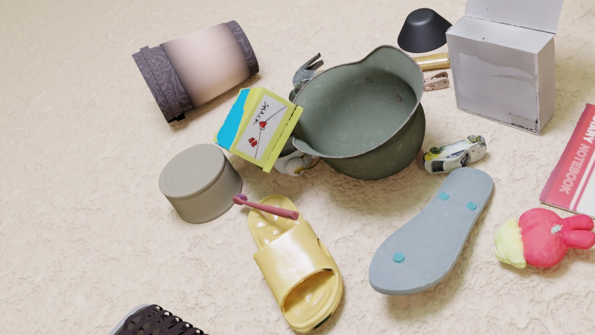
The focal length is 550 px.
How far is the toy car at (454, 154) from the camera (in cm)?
87.0
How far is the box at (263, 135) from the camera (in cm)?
94.3
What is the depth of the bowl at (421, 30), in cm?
116.1
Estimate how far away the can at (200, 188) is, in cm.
97.8
